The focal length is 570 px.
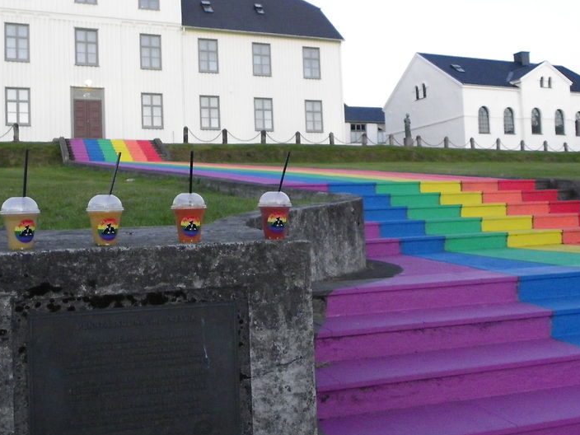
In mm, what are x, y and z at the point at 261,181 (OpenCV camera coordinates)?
(-451, -567, 8878)

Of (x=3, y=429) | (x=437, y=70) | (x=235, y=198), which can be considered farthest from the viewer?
(x=437, y=70)

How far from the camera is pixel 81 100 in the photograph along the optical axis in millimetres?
25566

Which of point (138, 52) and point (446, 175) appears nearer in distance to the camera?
point (446, 175)

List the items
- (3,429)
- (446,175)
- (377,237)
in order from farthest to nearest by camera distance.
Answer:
(446,175) → (377,237) → (3,429)

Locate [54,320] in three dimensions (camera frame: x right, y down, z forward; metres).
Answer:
(-1.03, 0.45, 2.45)

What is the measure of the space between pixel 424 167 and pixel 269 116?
15.2 meters

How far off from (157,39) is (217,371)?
26.9m

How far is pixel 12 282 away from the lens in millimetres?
2377

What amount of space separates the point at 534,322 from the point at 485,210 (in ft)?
13.1

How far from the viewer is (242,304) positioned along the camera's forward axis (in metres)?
2.68

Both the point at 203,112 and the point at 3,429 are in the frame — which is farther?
the point at 203,112

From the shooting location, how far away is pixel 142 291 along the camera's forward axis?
100 inches

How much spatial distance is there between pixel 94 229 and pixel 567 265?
170 inches

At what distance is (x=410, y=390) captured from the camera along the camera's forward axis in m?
3.55

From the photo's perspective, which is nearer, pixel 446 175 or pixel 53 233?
pixel 53 233

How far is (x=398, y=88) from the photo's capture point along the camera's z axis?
47.4m

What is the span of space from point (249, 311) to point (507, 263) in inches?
139

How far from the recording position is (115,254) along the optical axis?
249 cm

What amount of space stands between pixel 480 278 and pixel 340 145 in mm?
23949

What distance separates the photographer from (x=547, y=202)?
27.6ft

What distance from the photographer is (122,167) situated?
569 inches

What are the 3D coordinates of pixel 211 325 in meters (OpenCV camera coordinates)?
(-0.37, 0.50, 2.64)
